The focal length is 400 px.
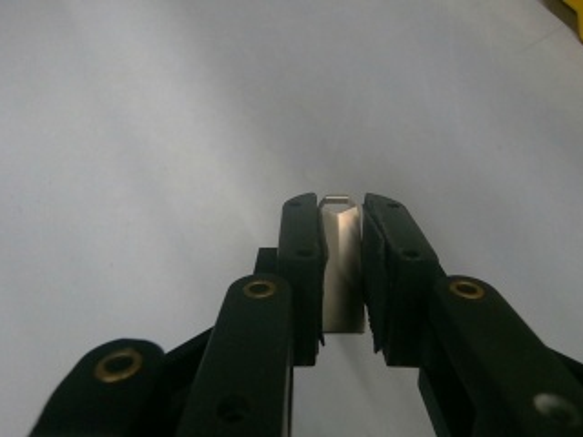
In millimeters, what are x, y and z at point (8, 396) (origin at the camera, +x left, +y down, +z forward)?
(82, 52, 118)

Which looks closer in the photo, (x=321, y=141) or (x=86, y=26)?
(x=321, y=141)

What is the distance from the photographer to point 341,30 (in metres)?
0.172

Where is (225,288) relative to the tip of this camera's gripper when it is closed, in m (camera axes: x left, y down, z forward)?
(0.035, 0.016, 0.018)

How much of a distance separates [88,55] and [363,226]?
142 mm

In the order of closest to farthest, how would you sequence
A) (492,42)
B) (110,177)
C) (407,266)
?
1. (407,266)
2. (110,177)
3. (492,42)

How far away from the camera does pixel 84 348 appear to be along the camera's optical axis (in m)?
0.123

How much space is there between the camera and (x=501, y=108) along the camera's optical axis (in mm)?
156

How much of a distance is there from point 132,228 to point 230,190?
3.6 centimetres

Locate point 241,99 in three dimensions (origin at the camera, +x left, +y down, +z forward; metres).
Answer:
(0.020, -0.047, 0.158)

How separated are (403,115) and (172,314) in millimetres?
112

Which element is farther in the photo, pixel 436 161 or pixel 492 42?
pixel 492 42

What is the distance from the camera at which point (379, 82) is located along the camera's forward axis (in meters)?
0.161

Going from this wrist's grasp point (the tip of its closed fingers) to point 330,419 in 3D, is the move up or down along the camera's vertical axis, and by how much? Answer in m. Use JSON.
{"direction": "down", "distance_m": 0.052}

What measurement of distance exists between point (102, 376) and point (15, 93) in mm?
151

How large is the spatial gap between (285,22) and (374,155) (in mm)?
75

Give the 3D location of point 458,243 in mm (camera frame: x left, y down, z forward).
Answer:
(-58, 9, 135)

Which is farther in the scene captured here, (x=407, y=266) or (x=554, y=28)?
(x=554, y=28)

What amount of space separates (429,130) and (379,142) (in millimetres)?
21

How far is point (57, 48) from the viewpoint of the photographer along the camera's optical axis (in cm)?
16.8

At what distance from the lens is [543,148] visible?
149mm

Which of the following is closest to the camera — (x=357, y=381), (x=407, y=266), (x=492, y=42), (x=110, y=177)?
(x=407, y=266)

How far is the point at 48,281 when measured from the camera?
0.430ft

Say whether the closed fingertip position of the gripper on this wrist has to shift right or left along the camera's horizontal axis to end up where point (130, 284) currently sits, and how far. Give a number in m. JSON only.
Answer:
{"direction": "left", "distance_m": 0.066}

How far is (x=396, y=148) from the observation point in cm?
15.0

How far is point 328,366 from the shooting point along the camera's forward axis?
4.75 inches

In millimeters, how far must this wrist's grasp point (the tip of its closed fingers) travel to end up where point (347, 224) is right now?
16
